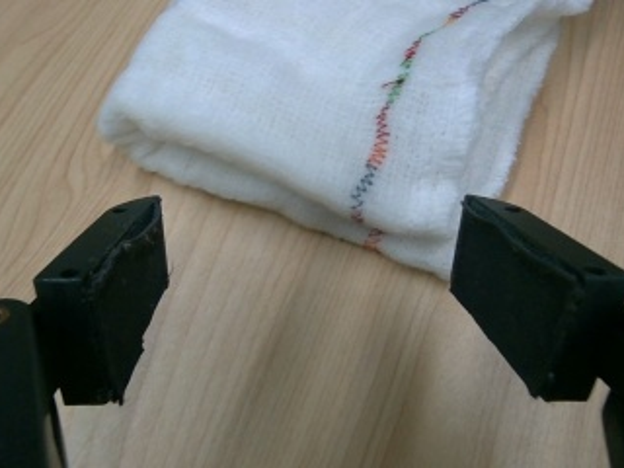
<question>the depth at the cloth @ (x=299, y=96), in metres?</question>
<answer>about 0.137 metres</answer>
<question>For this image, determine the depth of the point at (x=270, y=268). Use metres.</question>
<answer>about 0.143 metres</answer>
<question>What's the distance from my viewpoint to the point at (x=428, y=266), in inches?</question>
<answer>about 5.4 inches</answer>
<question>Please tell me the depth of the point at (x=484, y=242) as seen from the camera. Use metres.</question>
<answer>about 0.091 metres</answer>
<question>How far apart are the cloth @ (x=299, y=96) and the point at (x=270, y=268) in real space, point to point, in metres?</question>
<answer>about 0.057 metres</answer>
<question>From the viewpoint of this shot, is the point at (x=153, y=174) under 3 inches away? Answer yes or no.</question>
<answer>no</answer>
